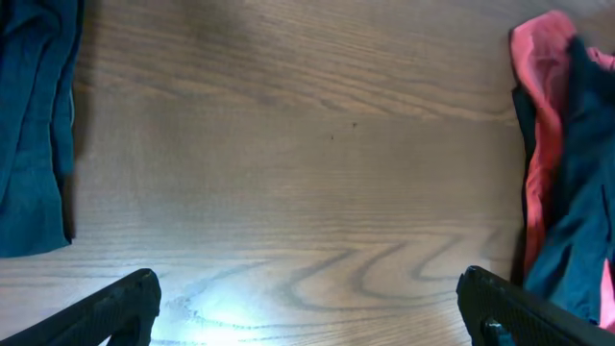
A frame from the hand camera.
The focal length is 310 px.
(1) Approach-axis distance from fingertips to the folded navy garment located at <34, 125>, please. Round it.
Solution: 15cm
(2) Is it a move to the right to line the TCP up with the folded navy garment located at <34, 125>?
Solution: no
